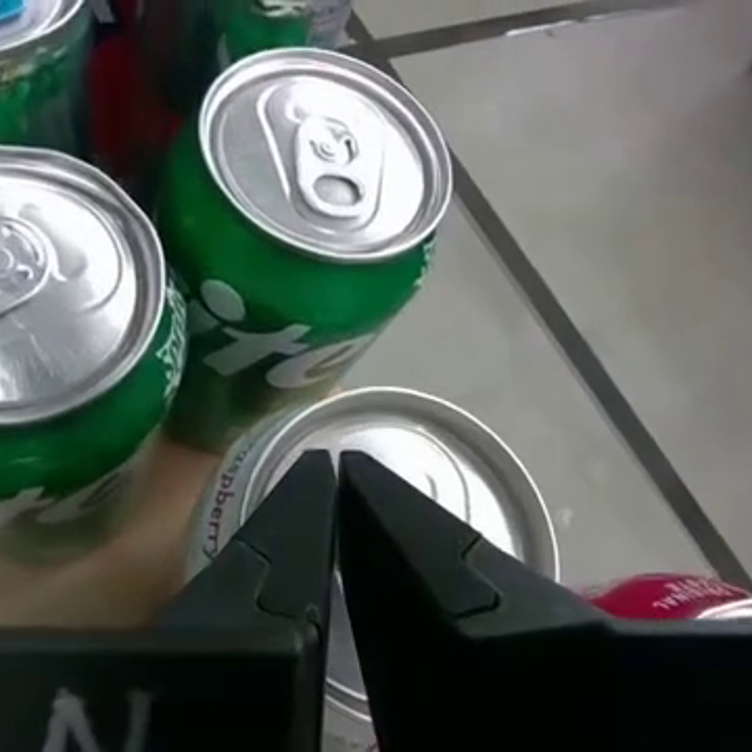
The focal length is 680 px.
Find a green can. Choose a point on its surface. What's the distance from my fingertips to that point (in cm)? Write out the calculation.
Where the fingertips would meet: at (346, 486), depth: about 10.9 cm
Green can: at (306, 199), depth: about 12.1 cm
Ahead = object depth - fingertip depth = 12.1 - 10.9 = 1.2 cm
Right of the fingertips: about -0.6 cm
Down from the fingertips: about -4.9 cm
Distance = sqrt(ahead^2 + right^2 + down^2) = sqrt(1.2^2 + (-0.6)^2 + (-4.9)^2) = 5.1 cm
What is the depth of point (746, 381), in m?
1.628
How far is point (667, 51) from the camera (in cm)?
206.7
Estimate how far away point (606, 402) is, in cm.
149.8
